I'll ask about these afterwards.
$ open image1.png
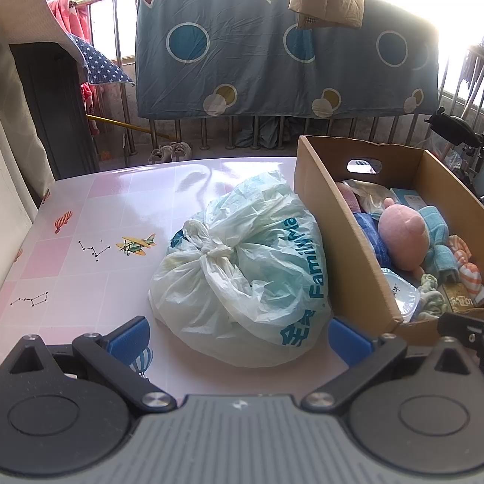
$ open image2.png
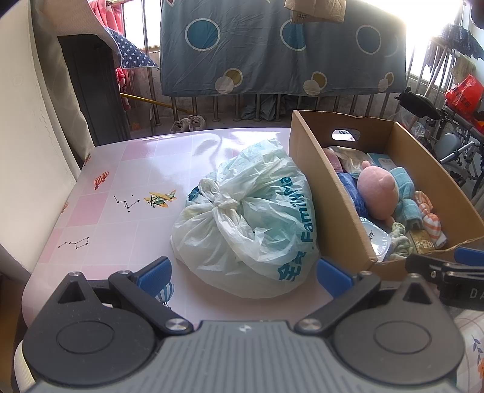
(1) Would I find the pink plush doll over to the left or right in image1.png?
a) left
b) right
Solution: b)
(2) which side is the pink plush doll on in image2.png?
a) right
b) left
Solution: a)
